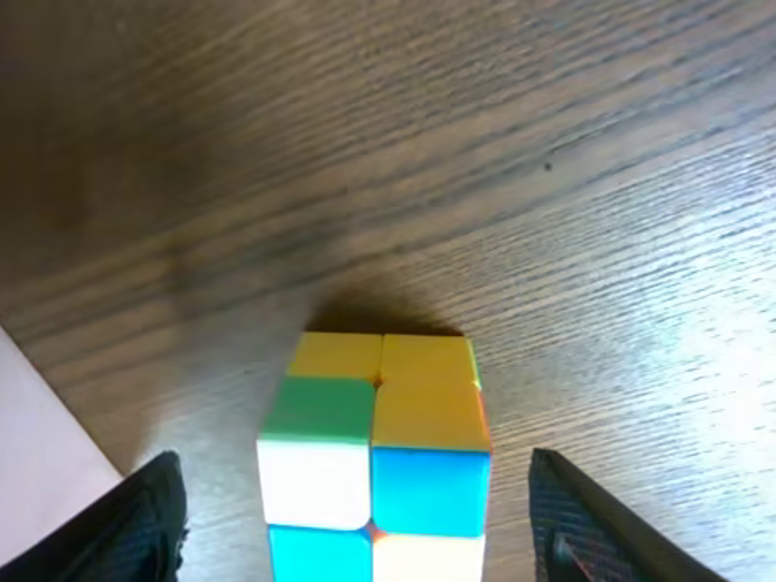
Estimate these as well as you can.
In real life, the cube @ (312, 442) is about 32 millimetres long.
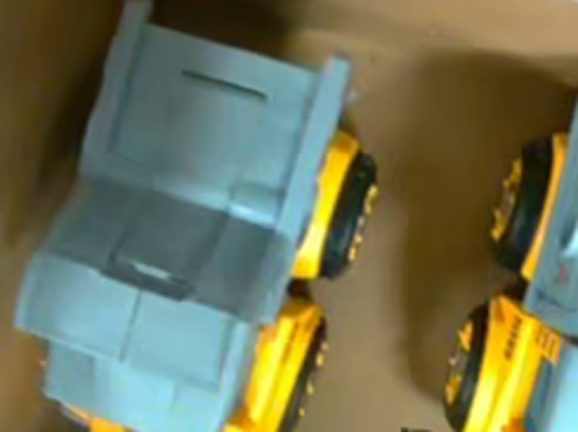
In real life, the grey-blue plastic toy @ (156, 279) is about 76 millimetres long.
